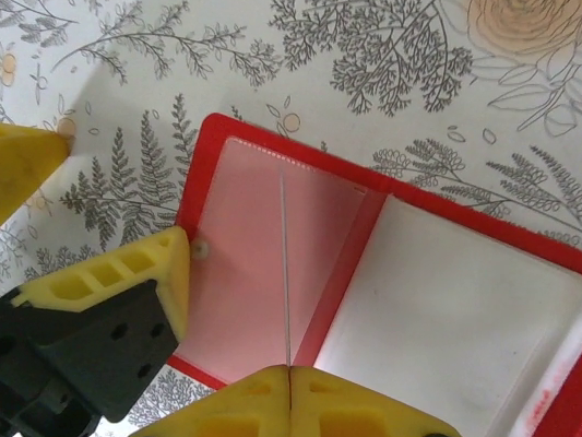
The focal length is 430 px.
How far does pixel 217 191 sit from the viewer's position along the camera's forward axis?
182mm

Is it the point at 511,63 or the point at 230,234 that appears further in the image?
the point at 230,234

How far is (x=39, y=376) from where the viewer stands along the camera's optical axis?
0.384 ft

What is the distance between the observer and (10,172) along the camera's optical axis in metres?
0.200

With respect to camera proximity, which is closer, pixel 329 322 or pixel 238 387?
pixel 238 387

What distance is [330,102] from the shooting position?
164mm

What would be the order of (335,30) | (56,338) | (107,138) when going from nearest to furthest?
(56,338) < (335,30) < (107,138)

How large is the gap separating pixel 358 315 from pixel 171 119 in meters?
0.118

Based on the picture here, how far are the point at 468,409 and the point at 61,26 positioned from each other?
10.01 inches

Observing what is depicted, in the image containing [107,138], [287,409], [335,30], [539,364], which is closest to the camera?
[287,409]

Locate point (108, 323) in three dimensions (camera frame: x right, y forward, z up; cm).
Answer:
(-5.3, 12.3, -3.1)

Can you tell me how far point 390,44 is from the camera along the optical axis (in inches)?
6.09

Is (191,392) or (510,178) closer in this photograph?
(510,178)

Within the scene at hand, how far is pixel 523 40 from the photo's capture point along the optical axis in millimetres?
139

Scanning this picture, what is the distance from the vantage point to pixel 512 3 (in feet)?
0.458

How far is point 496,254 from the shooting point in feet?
0.470

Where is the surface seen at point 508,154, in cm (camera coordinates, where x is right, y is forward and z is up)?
(7.2, 14.2, 2.1)

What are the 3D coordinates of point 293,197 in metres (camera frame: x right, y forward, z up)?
(0.001, 0.168, 0.008)

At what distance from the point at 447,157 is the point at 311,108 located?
0.178ft

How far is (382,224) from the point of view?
0.518 feet

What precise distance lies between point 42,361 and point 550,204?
16.0 cm

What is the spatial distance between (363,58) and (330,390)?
123mm
